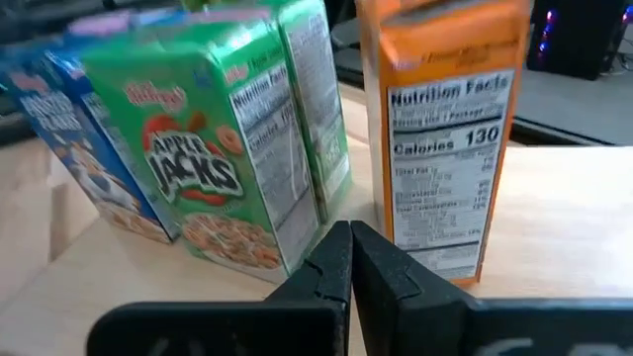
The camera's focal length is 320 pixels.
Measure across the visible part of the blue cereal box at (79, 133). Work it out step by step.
Physical size ≈ 12.1 cm
Endpoints: (37, 48), (127, 229)
Apparent size = √((127 − 37)² + (229 − 48)²) = 202 px
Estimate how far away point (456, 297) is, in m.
0.061
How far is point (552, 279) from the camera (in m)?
0.150
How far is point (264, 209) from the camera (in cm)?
13.7
